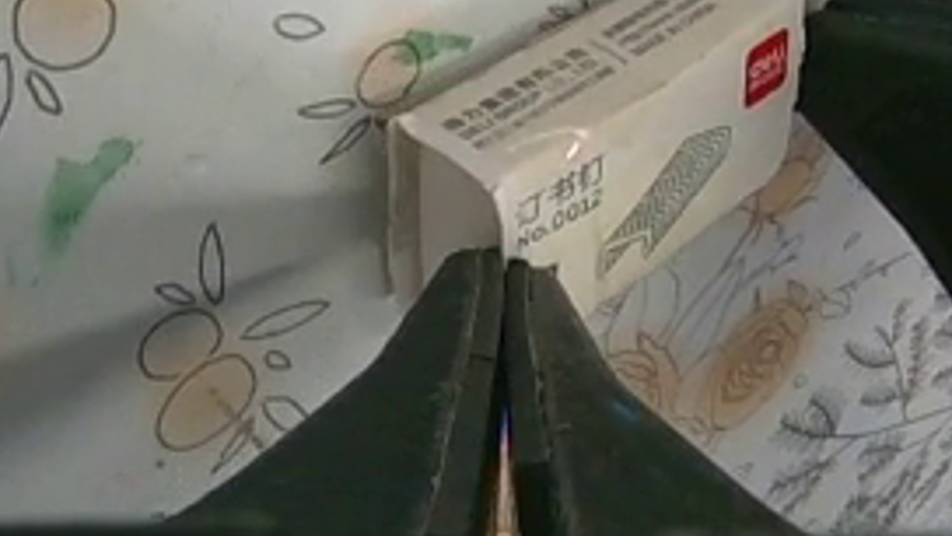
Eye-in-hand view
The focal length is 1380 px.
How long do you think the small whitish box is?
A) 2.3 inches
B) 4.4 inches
A
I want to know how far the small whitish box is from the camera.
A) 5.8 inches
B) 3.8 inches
A
